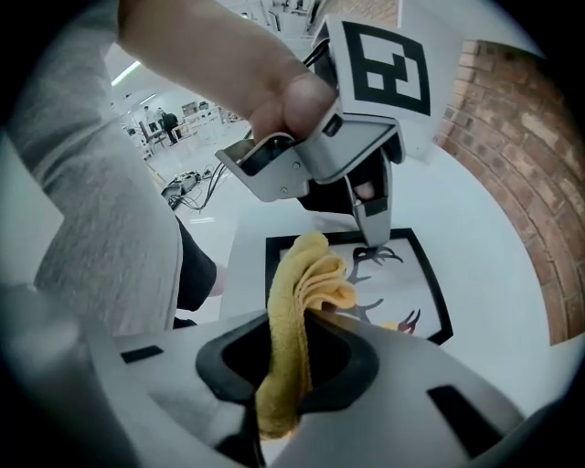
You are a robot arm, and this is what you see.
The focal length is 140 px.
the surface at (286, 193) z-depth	11 centimetres
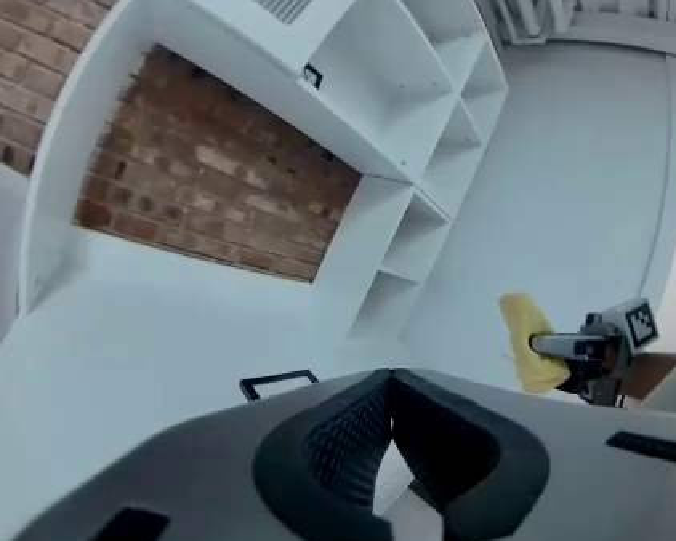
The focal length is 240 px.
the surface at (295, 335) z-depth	64 centimetres
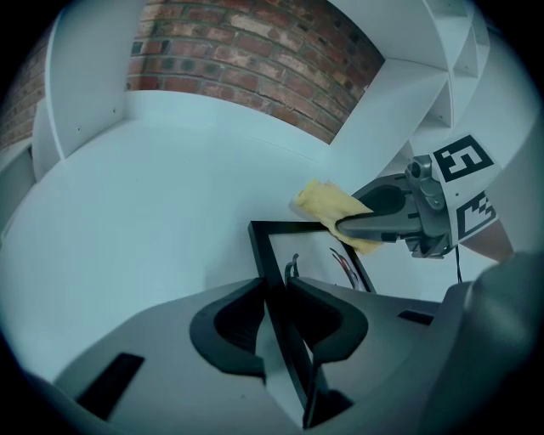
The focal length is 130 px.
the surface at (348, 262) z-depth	15 centimetres
